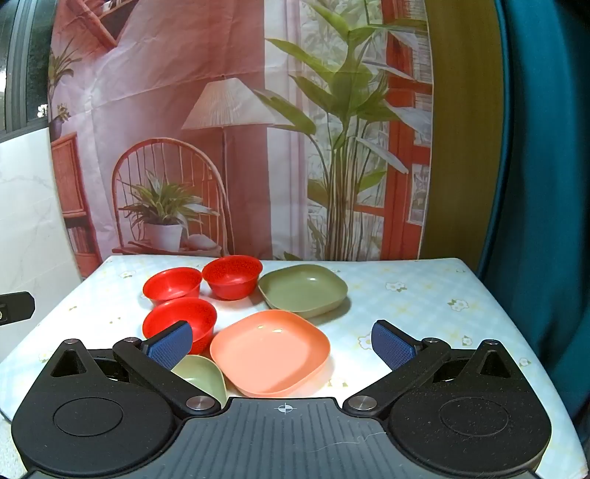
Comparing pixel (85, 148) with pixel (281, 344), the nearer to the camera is pixel (281, 344).
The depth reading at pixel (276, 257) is 75.4 centimetres.
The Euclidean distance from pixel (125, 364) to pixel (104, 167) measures 88.4 centimetres.
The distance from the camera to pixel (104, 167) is 70.8 centimetres.
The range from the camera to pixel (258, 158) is 63.5 centimetres.
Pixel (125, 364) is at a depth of 6.9 centimetres.
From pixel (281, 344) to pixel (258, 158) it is 44.4 centimetres.
